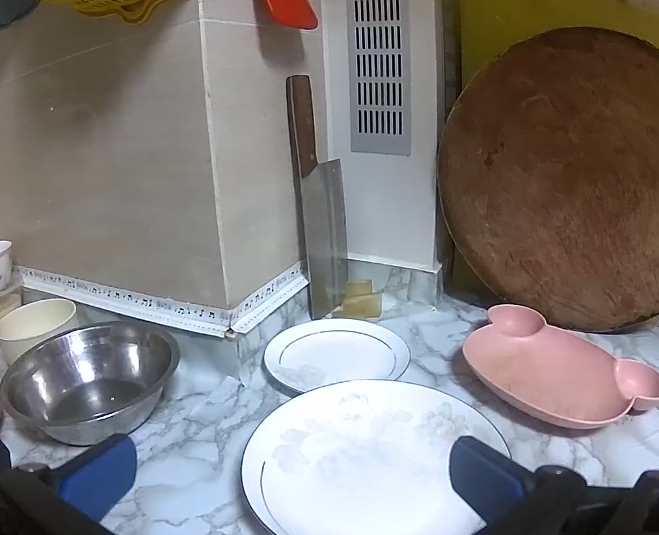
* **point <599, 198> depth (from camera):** 51 centimetres
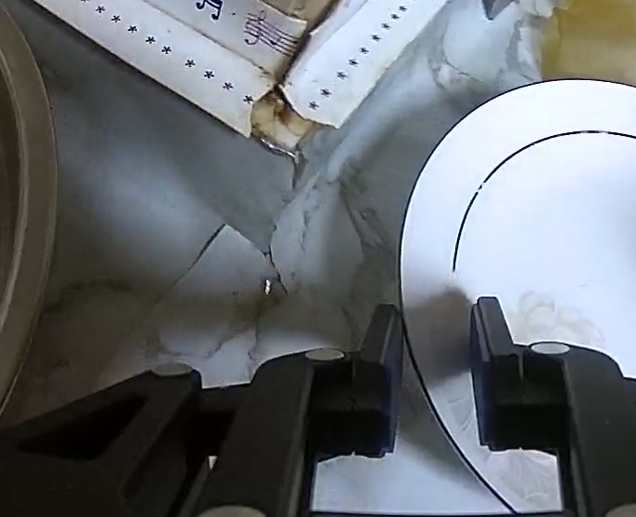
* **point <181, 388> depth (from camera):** 10 centimetres
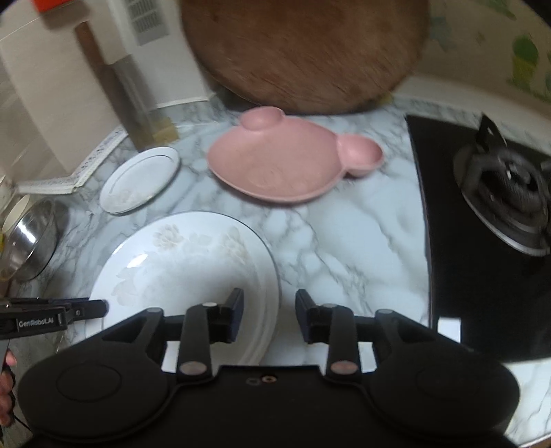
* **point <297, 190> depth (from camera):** 30 centimetres
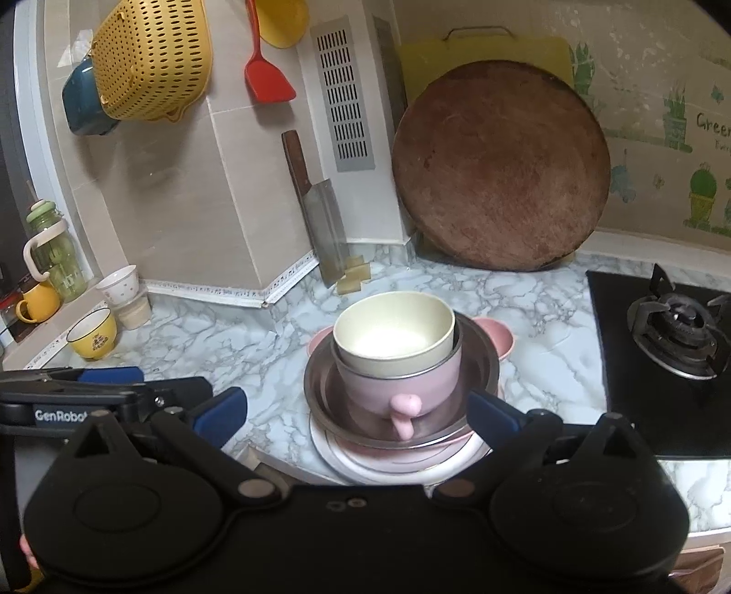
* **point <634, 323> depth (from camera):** 36 centimetres
